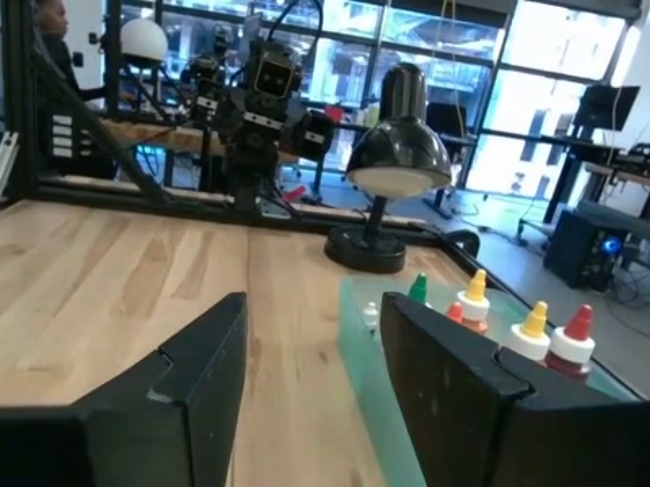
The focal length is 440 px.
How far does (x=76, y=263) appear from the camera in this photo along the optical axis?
0.509 meters

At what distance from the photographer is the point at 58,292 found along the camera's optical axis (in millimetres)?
440

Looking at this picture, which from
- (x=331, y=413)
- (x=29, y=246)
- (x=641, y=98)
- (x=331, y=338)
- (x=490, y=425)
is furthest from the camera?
(x=641, y=98)

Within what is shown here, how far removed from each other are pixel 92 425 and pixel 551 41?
544.7 cm

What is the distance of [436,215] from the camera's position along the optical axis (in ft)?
14.562

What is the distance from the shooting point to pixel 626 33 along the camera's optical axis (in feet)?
14.974

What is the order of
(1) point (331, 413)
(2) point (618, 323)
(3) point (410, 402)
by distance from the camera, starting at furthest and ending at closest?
(2) point (618, 323)
(1) point (331, 413)
(3) point (410, 402)

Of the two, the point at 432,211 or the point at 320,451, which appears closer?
the point at 320,451

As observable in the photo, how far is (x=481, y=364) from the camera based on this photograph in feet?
0.244

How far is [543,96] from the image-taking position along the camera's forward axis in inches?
185.69

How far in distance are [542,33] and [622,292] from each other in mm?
2651

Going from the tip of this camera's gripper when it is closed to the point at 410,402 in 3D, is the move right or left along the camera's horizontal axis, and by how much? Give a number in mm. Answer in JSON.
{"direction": "right", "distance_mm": 18}

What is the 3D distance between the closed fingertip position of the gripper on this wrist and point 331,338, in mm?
363

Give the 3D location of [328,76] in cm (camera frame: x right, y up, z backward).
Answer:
(2.3, 161.2, -426.8)

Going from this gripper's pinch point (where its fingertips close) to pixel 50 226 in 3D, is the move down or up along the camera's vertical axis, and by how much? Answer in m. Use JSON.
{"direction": "up", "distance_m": 0.043}

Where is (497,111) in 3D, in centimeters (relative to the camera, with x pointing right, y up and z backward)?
(175.5, 135.5, -469.2)

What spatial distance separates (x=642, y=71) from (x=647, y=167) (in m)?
1.272

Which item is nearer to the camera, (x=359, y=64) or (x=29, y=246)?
(x=29, y=246)

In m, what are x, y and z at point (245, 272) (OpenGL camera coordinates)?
(-0.106, -0.039, -0.582)

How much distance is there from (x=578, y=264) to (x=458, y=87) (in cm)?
216.1

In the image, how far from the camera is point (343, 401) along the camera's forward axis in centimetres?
37.3

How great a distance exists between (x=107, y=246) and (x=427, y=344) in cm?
57.8

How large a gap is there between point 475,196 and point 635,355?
2805 mm

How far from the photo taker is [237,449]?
30.0cm

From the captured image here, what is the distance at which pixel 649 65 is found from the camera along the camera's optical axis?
13.703 ft

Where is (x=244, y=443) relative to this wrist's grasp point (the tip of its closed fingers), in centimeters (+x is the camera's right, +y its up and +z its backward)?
(-5.8, -12.3, -19.8)
